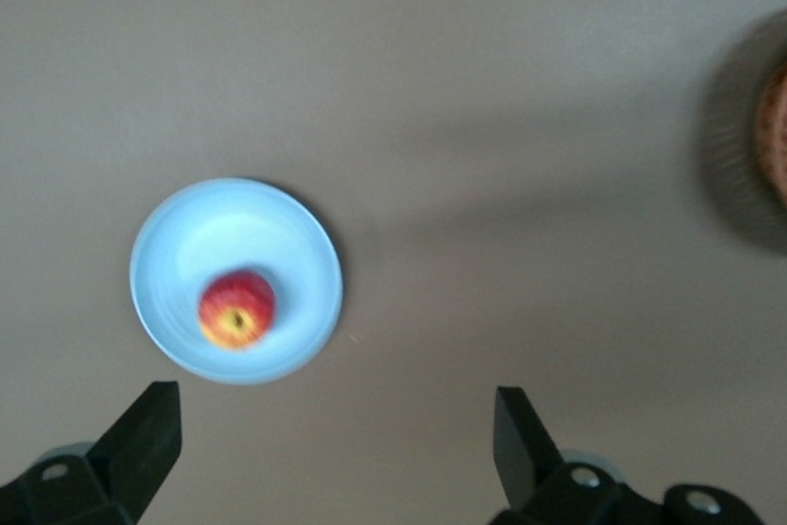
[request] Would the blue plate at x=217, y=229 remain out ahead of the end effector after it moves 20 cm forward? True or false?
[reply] true
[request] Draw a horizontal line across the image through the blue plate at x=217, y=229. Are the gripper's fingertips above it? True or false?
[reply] false
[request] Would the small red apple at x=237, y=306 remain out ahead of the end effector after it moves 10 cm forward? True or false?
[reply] true
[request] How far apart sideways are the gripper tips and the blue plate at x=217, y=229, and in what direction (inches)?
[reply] 5.6 left
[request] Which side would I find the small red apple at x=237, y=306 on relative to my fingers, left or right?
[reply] left
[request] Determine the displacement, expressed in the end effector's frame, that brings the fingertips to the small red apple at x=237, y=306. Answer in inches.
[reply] 4.3 left, then 1.8 down, then 12.0 forward
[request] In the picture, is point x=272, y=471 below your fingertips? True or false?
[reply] true
